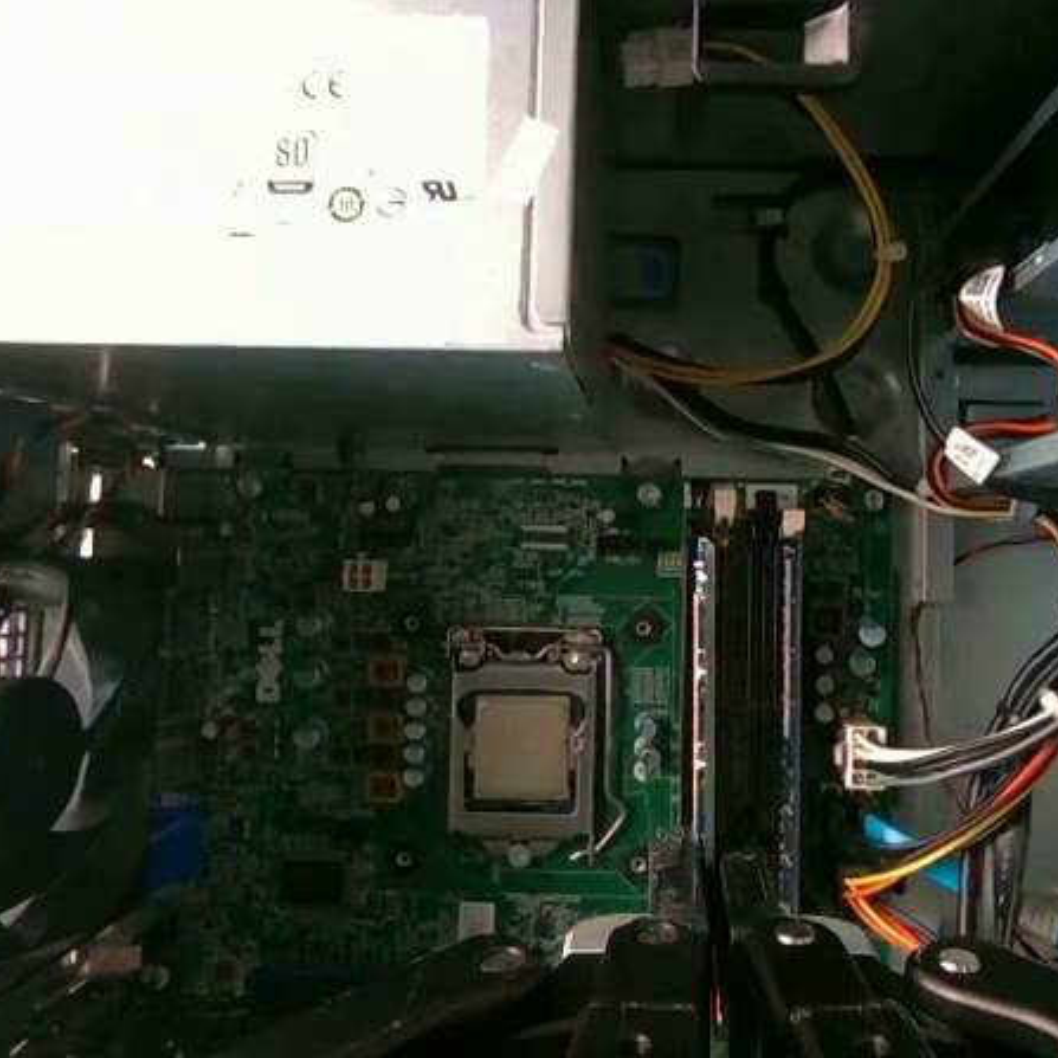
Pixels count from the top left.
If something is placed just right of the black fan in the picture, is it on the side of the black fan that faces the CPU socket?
Yes.
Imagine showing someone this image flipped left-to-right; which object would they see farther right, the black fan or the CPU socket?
The black fan.
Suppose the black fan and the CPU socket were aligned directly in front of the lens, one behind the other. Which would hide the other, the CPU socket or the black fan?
The black fan.
